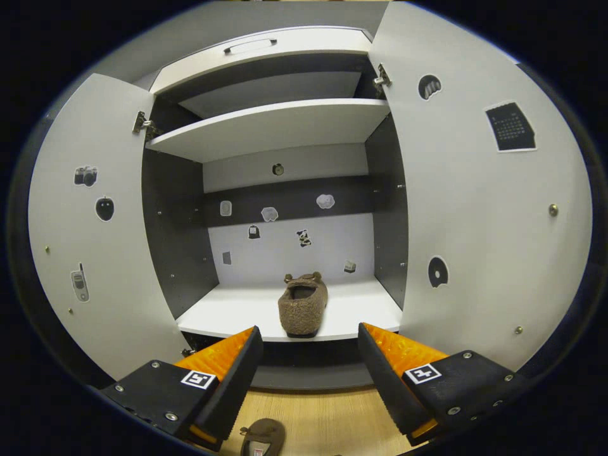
From this vantage point, how far off is the spot at pixel column 329, row 135?
Answer: 18.4 in
Tell me how far into the scene the shelf seen at column 361, row 311 sits, measured from the camera.
Answer: 15.4 in
Give the depth of the spot at pixel column 398, row 234 relative to the camera.
Answer: 14.7 in
